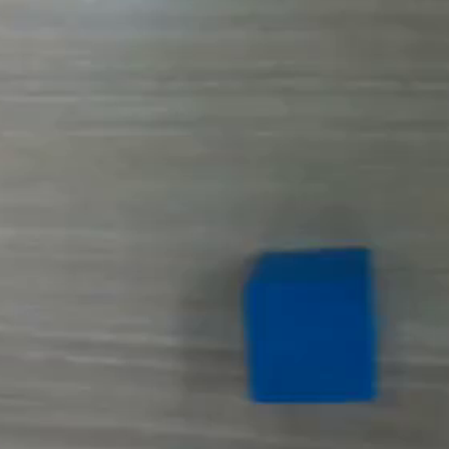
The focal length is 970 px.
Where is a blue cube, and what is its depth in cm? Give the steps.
Pixel: (311, 320)
Edge pixels: (307, 252), (314, 401)
Apparent size = sqrt((314 - 307)^2 + (401 - 252)^2) = 149 px
Physical size: about 3.2 cm
Distance = focal length * physical size / apparent size = 970 * 3.2 / 149 = 20.8 cm
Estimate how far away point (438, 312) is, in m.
0.218
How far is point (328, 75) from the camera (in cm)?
21.3
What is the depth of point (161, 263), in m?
0.221
